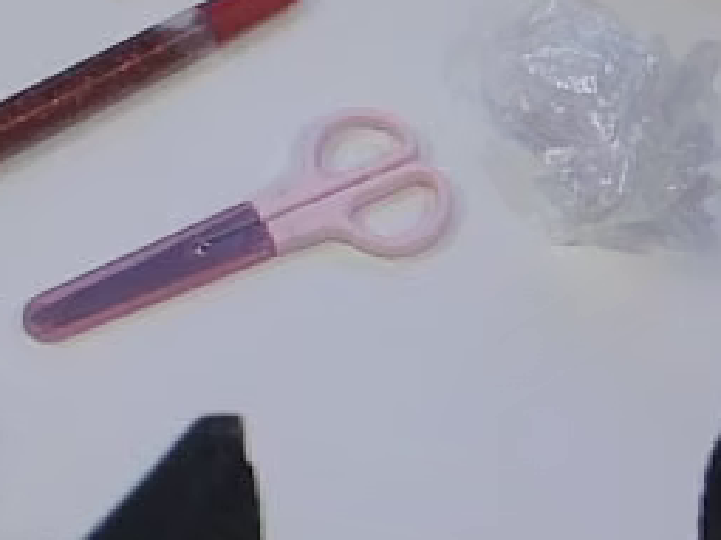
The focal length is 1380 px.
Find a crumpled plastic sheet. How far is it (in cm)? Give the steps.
Location: (603, 114)
Edge pixels: (602, 9), (602, 244)
Span in the image = 244 - 9 = 235 px
True span ≈ 7.0 cm
Depth = focal length × true span / span in the image = 1380 × 7.0 / 235 = 41.1 cm
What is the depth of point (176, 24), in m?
0.433
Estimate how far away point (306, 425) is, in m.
0.366
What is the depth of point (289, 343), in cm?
38.1
